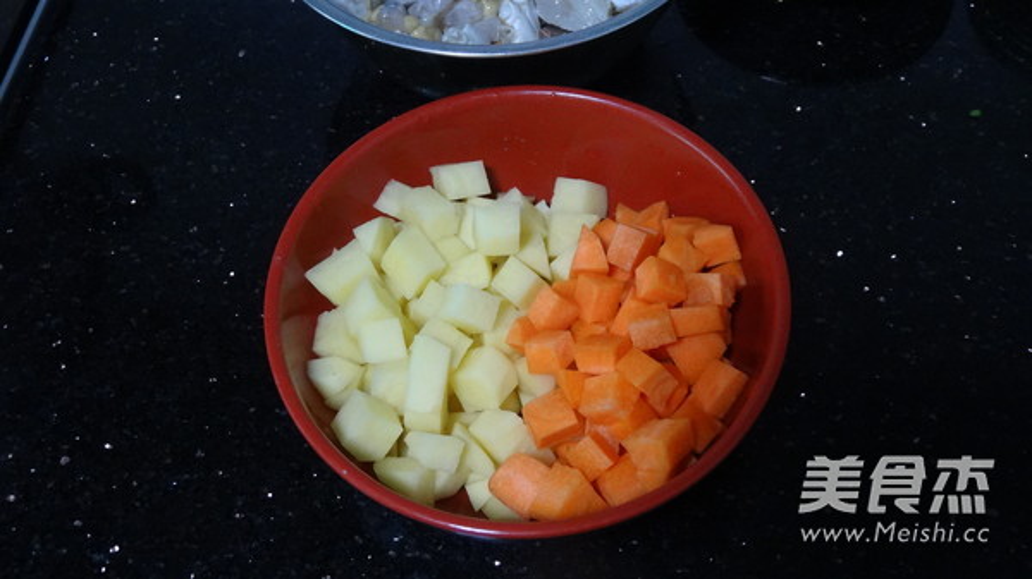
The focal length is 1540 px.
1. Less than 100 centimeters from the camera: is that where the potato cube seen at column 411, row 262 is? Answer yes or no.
Yes.
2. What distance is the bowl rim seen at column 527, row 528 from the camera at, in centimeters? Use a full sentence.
Along the camera's viewing axis, the bowl rim seen at column 527, row 528 is 53 centimeters out.
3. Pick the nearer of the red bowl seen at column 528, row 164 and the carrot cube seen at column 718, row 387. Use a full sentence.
Measured from the camera, the closer of the red bowl seen at column 528, row 164 and the carrot cube seen at column 718, row 387 is the carrot cube.
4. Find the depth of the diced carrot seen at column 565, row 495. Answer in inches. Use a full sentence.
The distance between the lens and the diced carrot seen at column 565, row 495 is 22 inches.
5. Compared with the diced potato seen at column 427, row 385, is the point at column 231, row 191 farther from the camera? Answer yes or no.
Yes.
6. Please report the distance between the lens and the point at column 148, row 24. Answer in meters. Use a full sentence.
The depth of the point at column 148, row 24 is 0.74 meters.
